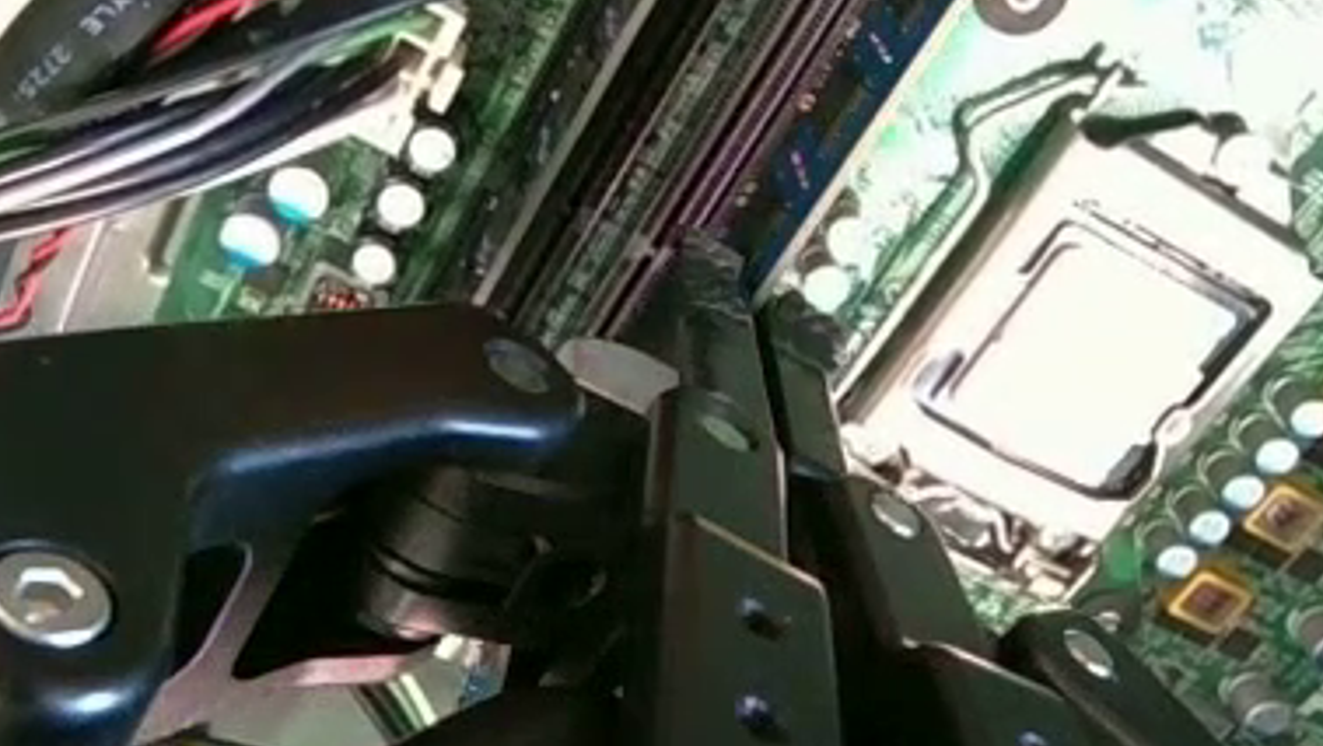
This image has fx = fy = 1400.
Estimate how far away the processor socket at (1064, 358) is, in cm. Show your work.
Actual size ≈ 5.5 cm
Edges: (956, 488), (1215, 180)
Size in the image = √((1215 − 956)² + (488 − 180)²) = 402 px
Distance from the camera = focal length × actual size ÷ size in the image = 1400 × 5.5 ÷ 402 = 19.2 cm
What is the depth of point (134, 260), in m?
0.199
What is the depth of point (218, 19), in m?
0.122
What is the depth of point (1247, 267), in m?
0.188
